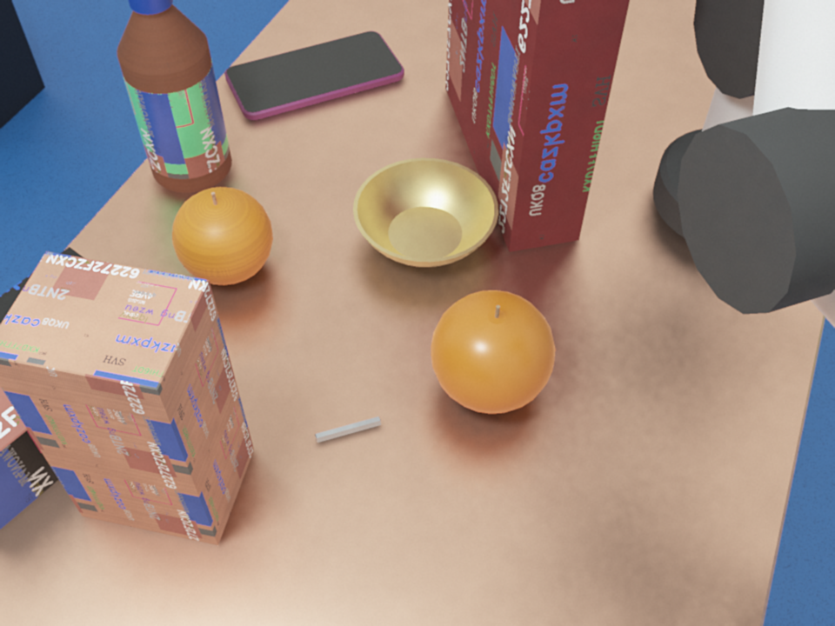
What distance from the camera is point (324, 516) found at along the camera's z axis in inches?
22.43

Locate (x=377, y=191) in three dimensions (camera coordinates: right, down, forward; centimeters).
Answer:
(-3.1, -9.4, 71.6)

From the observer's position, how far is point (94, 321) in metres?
0.446

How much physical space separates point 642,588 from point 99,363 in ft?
1.090

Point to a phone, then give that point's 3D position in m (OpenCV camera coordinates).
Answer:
(313, 75), at (-0.093, -0.212, 0.824)

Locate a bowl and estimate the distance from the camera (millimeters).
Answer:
(425, 211), 726 millimeters

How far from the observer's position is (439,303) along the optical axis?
674mm

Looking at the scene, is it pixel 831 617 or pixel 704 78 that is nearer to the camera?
pixel 704 78

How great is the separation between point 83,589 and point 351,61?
0.508 m

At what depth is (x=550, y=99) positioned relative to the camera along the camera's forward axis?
0.594 meters

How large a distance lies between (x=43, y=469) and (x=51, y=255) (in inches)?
6.36

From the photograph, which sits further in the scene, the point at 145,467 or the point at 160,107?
the point at 160,107

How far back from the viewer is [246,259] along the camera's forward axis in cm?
64.8

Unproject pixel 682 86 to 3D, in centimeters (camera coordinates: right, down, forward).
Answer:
(23.8, -20.4, 83.1)

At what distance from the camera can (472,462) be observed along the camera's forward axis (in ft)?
1.948

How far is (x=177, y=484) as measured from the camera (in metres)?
0.500

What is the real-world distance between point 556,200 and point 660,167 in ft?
0.347

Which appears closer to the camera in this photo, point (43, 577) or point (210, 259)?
point (43, 577)

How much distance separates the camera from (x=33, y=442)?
1.789ft
